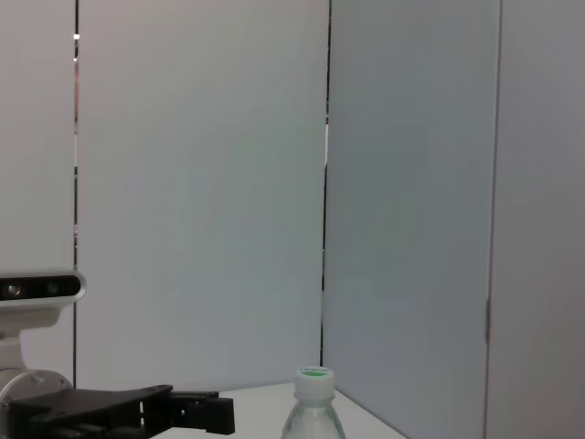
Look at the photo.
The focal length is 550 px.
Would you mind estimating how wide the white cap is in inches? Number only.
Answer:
1.2
